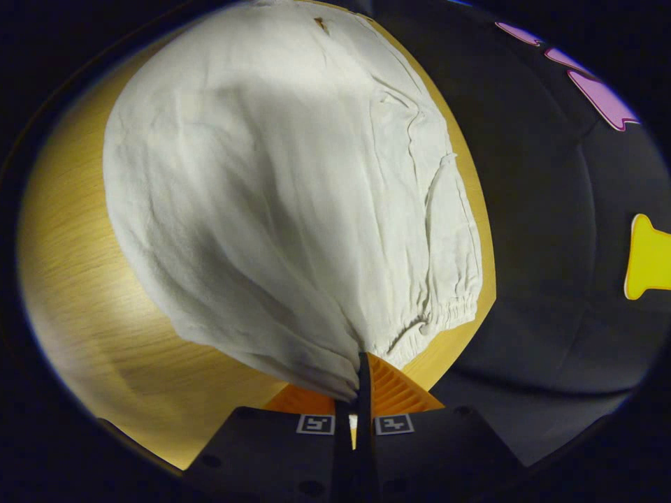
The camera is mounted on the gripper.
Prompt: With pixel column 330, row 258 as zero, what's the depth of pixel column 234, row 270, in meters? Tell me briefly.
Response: -0.032 m.

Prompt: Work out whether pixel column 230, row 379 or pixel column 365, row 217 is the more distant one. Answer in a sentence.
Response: Pixel column 365, row 217 is more distant.

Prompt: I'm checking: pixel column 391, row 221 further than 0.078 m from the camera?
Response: Yes

